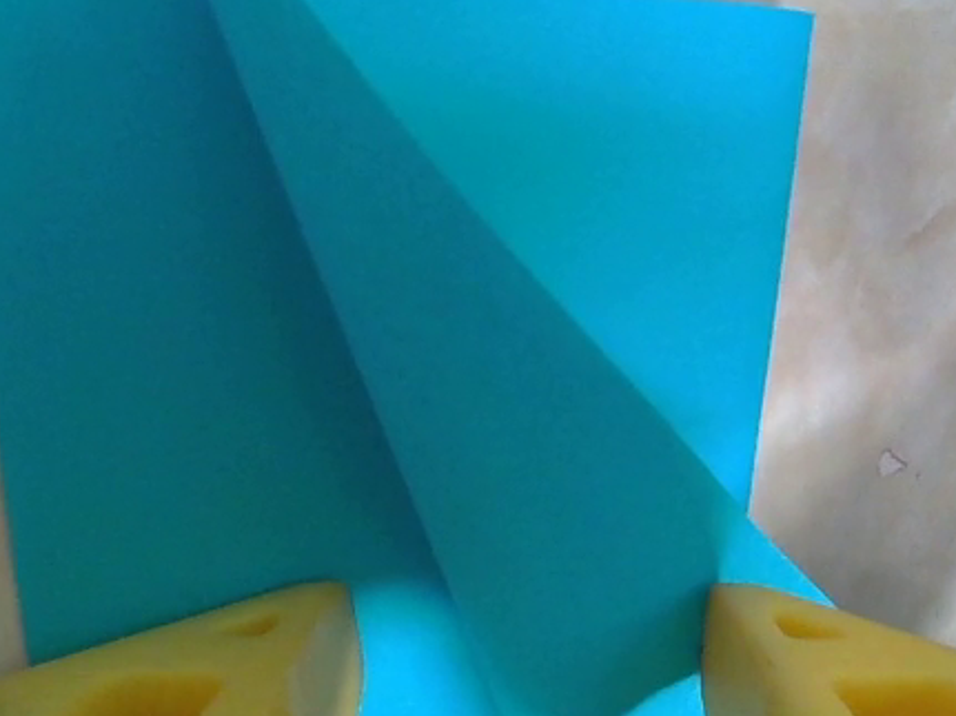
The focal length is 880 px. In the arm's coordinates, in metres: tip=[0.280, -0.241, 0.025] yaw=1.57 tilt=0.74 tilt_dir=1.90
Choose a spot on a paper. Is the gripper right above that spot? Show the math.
Paper: pixel (407, 326)
Going straight down, the gripper lands at: (525, 625)
Offset right in the image ≈ -0.015 m
Offset up in the image ≈ 0.035 m
Image right, in the arm's axes = (cos(yaw), sin(yaw)) = (cos(1.57), sin(1.57)) = (0.001, 1.000)
Image up, in the arm's axes = (-sin(yaw), cos(yaw)) = (-1.000, 0.001)
Move = offset right · image right + offset up · image up = -0.015 · (0.001, 1.000) + 0.035 · (-1.000, 0.001) = (-0.035, -0.015) m
Goal = tip + move = (0.280, -0.241) + (-0.035, -0.015) = (0.245, -0.256) m
Distance to move = √((-0.035)² + (-0.015)²) = 0.038 m
Lined up (within 0.02 m)? 0.038 ≥ 0.02, so no
